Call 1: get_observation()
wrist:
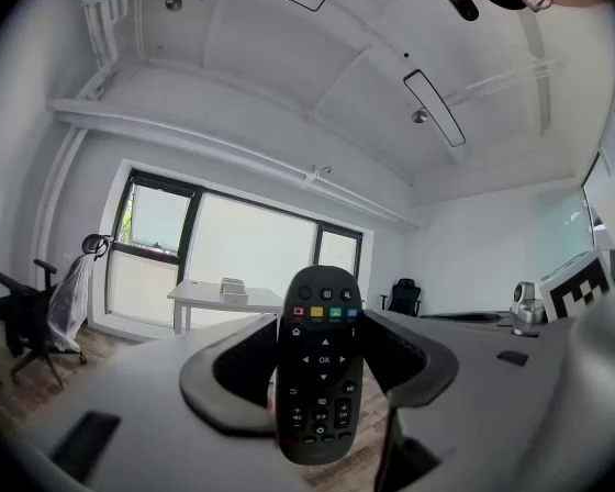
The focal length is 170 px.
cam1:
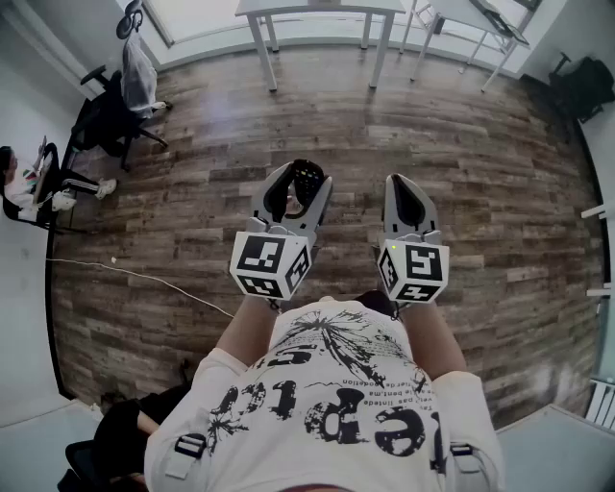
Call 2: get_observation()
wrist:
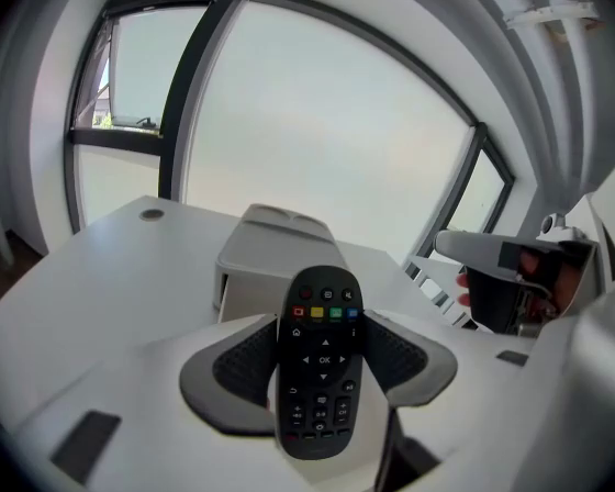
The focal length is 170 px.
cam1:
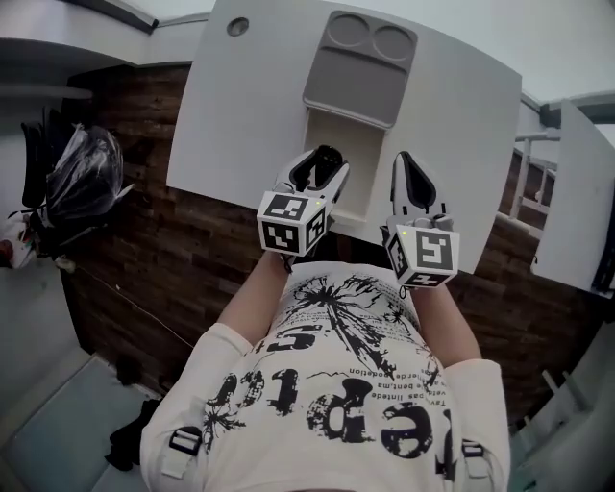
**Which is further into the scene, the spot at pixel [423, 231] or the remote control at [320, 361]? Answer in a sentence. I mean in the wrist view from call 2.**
Measured from the camera, the farther of the spot at pixel [423, 231] and the remote control at [320, 361] is the spot at pixel [423, 231].

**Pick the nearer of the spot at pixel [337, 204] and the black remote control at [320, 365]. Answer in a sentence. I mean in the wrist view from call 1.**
Of the spot at pixel [337, 204] and the black remote control at [320, 365], the lower depth value goes to the black remote control at [320, 365].

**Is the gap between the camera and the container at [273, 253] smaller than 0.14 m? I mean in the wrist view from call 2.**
nope

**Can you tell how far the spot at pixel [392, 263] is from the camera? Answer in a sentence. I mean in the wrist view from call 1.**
The range from the camera to the spot at pixel [392, 263] is 2.82 m.

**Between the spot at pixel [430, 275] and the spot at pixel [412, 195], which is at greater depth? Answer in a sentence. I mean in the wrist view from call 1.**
Of the spot at pixel [430, 275] and the spot at pixel [412, 195], the one farther from the camera is the spot at pixel [412, 195].

